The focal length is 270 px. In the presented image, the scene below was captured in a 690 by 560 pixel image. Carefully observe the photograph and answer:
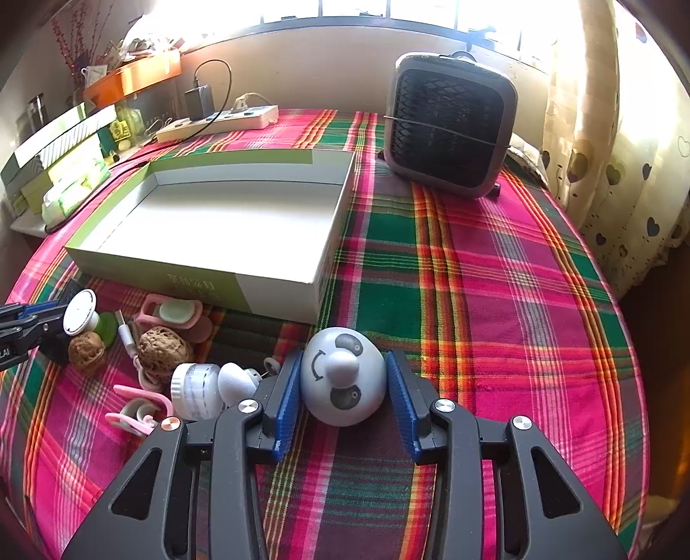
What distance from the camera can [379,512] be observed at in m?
0.081

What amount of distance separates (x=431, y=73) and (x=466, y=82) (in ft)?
0.096

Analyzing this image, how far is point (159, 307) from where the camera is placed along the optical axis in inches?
4.77

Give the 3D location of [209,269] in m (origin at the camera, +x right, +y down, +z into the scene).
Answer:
(-0.063, -0.009, 0.114)

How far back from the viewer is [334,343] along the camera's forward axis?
109mm

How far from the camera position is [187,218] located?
0.198 m

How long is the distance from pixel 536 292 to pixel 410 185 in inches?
5.82

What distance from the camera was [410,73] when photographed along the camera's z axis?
161mm

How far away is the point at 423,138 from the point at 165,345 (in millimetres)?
239

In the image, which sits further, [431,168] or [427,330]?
[431,168]

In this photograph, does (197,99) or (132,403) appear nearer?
(132,403)

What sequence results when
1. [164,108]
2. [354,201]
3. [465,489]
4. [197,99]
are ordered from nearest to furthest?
1. [465,489]
2. [354,201]
3. [197,99]
4. [164,108]

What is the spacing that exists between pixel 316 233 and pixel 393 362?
112 millimetres

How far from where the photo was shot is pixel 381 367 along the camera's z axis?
11.0cm

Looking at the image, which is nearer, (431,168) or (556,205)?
(431,168)

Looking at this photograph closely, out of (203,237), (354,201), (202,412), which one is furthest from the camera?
(354,201)

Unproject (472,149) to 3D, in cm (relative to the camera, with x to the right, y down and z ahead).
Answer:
(10.8, -11.7, 18.1)

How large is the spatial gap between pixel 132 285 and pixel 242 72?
0.568m

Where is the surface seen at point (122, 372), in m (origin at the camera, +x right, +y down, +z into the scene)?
(-0.132, 0.050, 0.113)

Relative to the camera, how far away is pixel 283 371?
0.097 metres

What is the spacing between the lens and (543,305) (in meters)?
0.149

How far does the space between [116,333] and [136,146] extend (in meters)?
0.548

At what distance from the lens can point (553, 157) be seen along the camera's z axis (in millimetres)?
311
